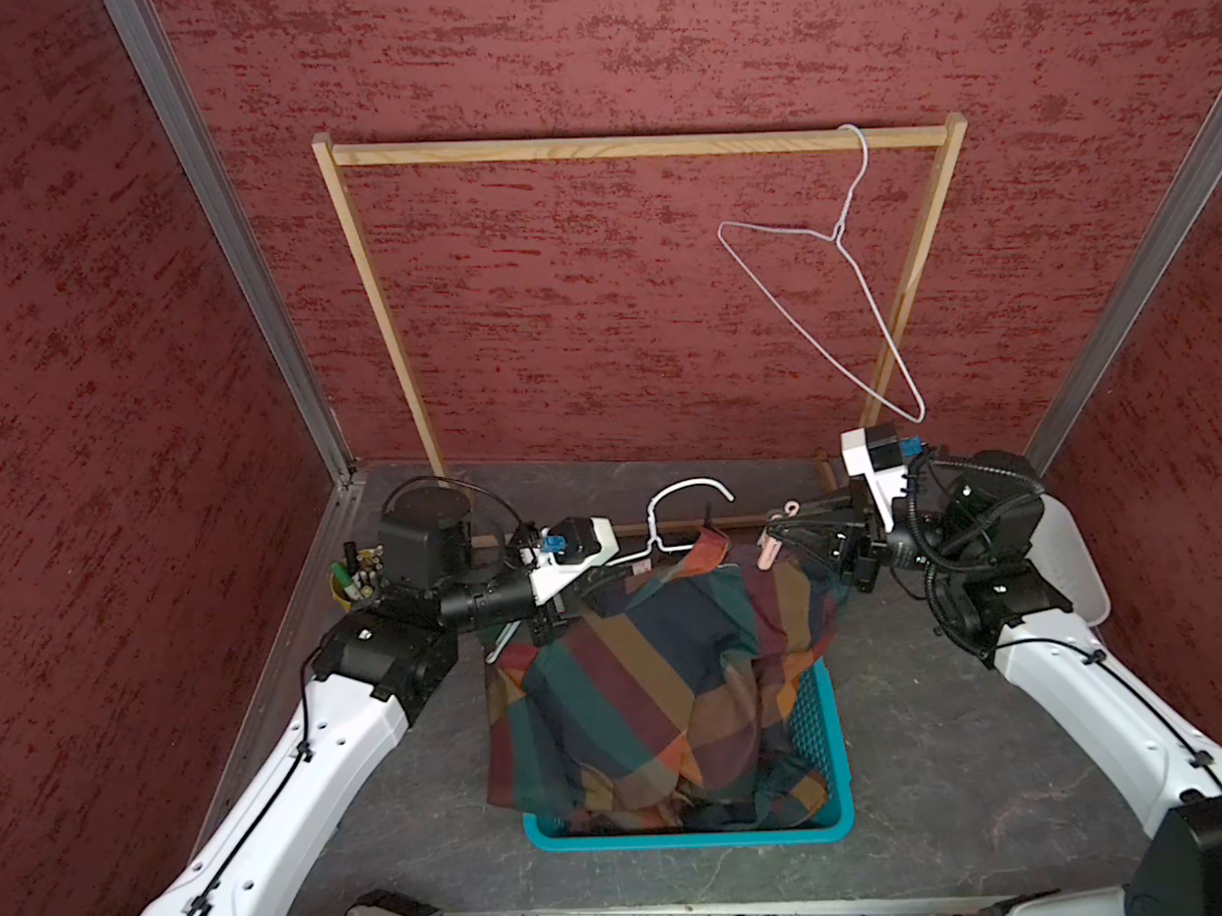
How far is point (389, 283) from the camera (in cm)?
100.0
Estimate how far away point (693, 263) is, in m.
0.977
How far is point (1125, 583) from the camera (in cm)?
102.3
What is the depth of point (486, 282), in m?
0.992
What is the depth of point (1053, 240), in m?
0.952
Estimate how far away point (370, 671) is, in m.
0.509
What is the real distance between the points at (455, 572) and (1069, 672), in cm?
47.1
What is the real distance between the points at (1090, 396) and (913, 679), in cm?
53.5
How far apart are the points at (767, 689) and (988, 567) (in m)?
0.259
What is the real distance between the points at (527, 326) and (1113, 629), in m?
0.966
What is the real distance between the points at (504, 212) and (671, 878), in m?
0.838
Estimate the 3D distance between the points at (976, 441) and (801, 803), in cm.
75.1
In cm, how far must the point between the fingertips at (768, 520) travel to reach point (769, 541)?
2.1
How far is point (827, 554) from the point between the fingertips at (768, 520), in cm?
6.3
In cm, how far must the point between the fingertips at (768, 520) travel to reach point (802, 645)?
14.1
